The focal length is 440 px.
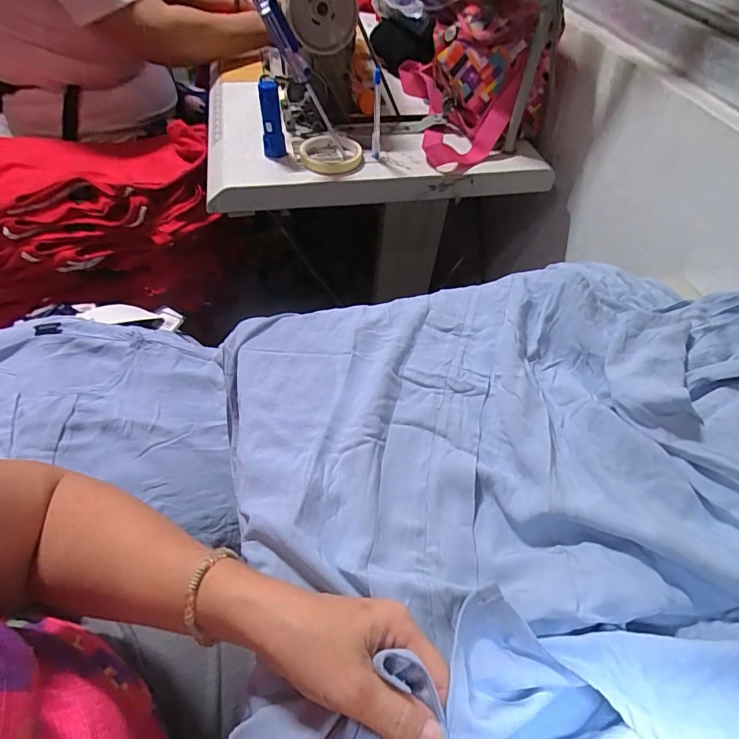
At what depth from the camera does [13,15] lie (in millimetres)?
747

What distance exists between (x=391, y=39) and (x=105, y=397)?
85.8 cm

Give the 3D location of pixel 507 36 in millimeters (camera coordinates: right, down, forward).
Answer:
(199, -479, 633)

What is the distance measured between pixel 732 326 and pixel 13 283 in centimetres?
100.0

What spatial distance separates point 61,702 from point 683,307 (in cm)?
61.4

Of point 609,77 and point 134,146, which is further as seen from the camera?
point 134,146

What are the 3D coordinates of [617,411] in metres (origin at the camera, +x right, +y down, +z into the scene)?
(0.213, 0.036, 0.377)

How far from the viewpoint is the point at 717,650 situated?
25.9cm

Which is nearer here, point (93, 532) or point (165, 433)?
point (93, 532)

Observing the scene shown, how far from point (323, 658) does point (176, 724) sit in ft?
0.986

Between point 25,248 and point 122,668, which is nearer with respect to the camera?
point 122,668

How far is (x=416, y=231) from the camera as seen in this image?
84.9 cm

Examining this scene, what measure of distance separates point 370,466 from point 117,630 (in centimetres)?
29.8

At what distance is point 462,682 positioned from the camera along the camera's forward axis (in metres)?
0.232

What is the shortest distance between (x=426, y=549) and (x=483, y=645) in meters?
0.075

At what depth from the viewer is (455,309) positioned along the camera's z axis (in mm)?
471

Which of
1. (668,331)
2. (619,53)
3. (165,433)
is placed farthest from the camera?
(619,53)

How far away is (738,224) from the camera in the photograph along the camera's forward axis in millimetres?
491

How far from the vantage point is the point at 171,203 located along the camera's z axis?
744mm

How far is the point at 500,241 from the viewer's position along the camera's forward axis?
897 mm

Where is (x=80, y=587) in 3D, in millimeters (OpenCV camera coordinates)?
(-186, 140, 283)

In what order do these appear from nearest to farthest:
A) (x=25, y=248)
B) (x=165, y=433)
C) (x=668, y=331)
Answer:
(x=668, y=331) → (x=165, y=433) → (x=25, y=248)

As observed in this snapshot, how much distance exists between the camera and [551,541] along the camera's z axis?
0.322 metres
